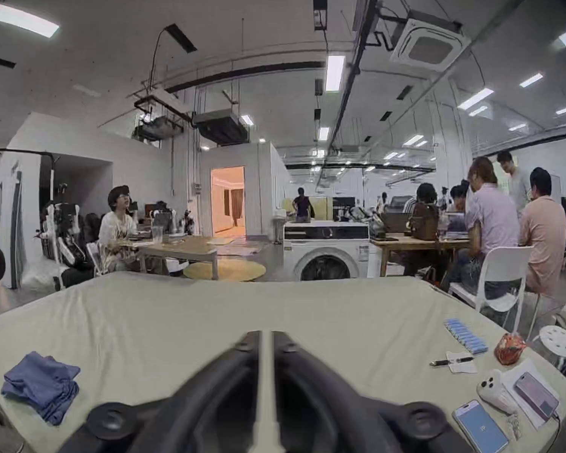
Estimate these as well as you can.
Measured from the camera, point (x=154, y=133) is 4.93 m away.
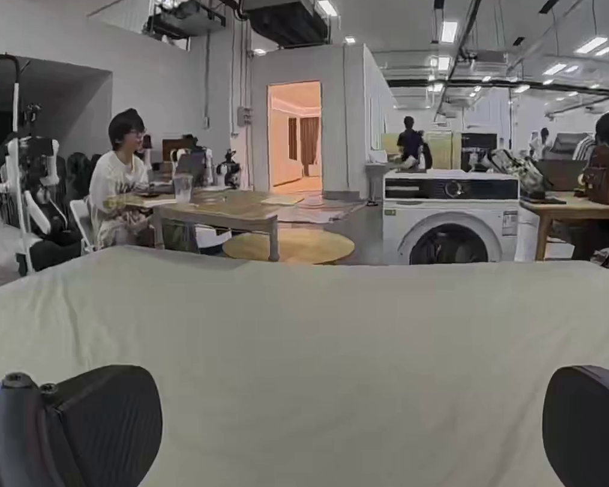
Measured from the camera, point (x=485, y=60) is 6.56 m away.
